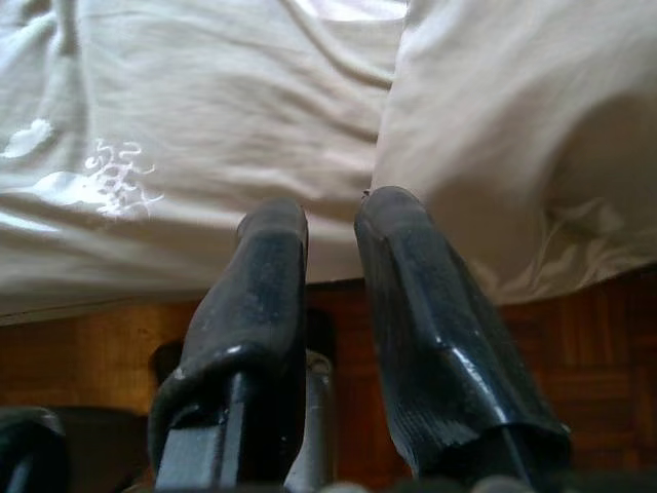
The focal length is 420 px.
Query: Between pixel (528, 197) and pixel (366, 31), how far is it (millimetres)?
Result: ~127 millimetres
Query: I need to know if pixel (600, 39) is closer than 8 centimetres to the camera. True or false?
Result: False
